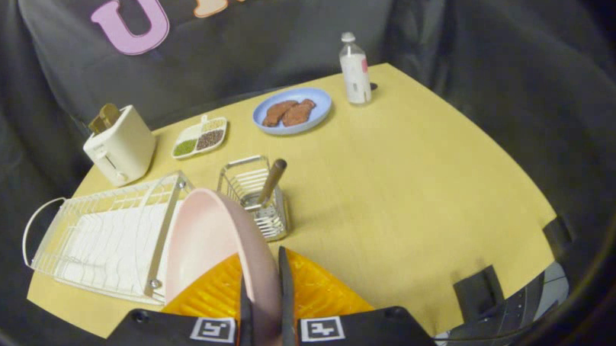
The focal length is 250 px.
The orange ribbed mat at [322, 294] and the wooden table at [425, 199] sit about 299 mm from each other.
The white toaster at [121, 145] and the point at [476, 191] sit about 738 mm from each other.
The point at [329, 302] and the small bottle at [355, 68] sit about 523 mm from each other.
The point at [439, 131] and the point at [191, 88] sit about 826 mm from each other.
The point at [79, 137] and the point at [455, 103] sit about 1631 mm from each other.
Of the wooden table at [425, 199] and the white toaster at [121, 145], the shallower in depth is the wooden table.
